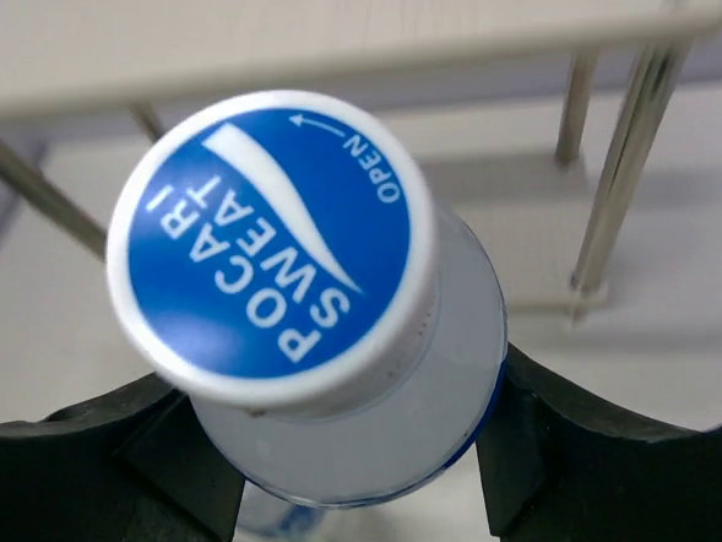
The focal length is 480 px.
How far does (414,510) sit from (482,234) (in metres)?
0.278

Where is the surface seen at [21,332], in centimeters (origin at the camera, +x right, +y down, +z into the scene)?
(-46.1, 8.4, 66.9)

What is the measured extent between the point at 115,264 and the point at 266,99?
0.092ft

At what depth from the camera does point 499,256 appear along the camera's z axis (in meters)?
0.484

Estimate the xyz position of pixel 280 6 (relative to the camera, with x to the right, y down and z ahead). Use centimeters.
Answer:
(-4.8, -15.6, 28.5)

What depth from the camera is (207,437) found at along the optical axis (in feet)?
0.327

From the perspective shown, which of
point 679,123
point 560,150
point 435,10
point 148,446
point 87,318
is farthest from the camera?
point 87,318

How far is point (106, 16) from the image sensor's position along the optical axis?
1.074ft

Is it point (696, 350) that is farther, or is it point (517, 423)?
point (696, 350)

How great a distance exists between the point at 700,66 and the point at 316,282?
2.546 ft

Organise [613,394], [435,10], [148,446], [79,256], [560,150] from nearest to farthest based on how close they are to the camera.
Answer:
[148,446] → [435,10] → [613,394] → [560,150] → [79,256]

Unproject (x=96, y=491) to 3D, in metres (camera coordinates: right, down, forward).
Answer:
(-0.035, 0.029, 0.064)

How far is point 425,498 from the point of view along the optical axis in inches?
17.61

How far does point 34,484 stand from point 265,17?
286 mm

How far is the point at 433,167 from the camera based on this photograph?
564 millimetres

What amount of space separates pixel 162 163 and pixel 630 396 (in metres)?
0.497

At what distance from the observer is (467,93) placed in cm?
69.7

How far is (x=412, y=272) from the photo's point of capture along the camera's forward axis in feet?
0.181

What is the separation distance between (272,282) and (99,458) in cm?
3.4

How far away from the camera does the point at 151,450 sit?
7.7 cm

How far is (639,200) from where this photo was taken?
0.549 m

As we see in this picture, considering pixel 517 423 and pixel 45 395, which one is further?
pixel 45 395
